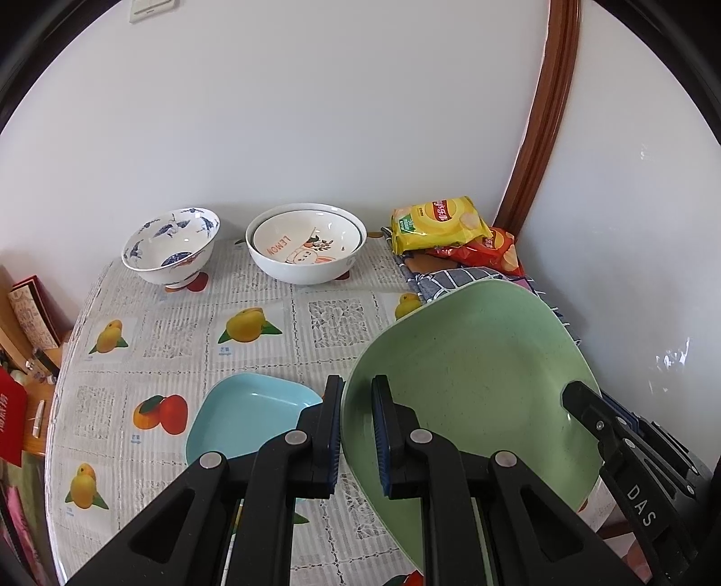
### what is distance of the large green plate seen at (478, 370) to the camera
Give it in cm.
approximately 14.3 centimeters

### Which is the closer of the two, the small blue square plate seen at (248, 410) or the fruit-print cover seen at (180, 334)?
the small blue square plate

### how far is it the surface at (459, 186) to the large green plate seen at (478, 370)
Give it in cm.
approximately 56.6 centimeters

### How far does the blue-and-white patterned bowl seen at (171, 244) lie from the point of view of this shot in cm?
approximately 42.6 centimeters

